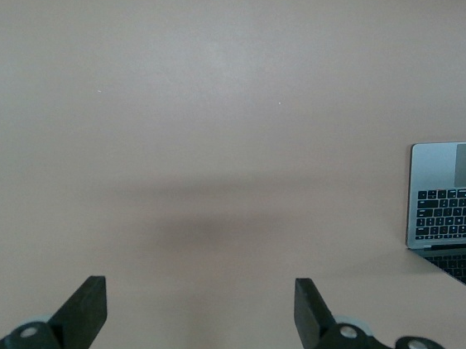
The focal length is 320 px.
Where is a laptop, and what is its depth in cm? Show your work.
Position in the image: (446, 179)
Edge pixels: (445, 142), (445, 270)
Size in the image = 270 - 142 = 128 px
Real size: about 23.6 cm
Distance = focal length * real size / size in the image = 320 * 23.6 / 128 = 59.0 cm
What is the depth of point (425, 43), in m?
0.575
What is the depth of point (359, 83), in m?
0.586
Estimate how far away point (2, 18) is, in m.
0.558
